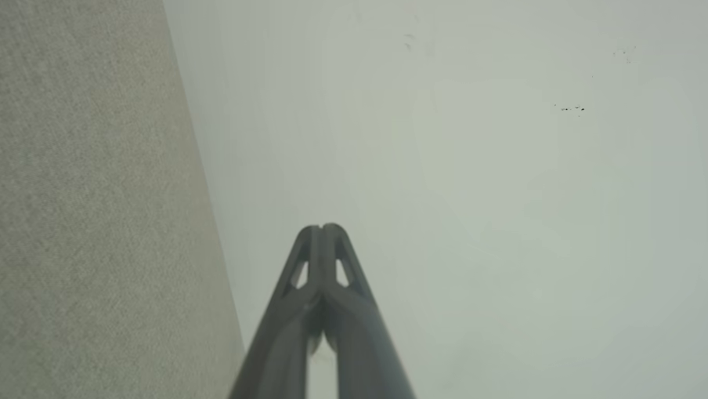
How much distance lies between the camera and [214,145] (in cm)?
59.1

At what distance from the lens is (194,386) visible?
0.310 metres

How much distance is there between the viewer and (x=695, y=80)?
543mm

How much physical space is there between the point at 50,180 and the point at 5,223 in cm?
3.0

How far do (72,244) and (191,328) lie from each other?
0.505 feet

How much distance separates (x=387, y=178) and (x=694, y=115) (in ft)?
1.527

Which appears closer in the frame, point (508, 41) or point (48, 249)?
point (48, 249)

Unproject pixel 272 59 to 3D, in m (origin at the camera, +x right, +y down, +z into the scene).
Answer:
(-0.113, -0.191, 0.526)

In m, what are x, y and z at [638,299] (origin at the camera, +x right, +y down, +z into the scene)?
(0.572, 0.200, 0.768)

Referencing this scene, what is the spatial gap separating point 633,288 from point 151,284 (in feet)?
2.823

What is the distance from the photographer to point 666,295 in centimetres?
76.4

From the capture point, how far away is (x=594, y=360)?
864mm

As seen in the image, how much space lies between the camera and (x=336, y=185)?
24.86 inches

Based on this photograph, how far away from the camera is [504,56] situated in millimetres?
528

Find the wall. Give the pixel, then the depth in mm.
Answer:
(506, 173), 624 mm

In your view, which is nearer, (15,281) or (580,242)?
(15,281)

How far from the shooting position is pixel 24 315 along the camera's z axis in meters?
0.149

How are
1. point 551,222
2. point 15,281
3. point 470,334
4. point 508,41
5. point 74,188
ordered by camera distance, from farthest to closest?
point 470,334 > point 551,222 > point 508,41 > point 74,188 > point 15,281
